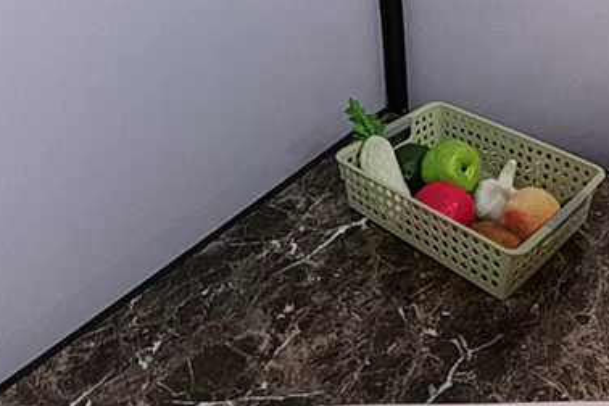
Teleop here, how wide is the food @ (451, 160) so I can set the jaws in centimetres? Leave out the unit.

7.4

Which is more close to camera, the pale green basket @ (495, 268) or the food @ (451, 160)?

pale green basket

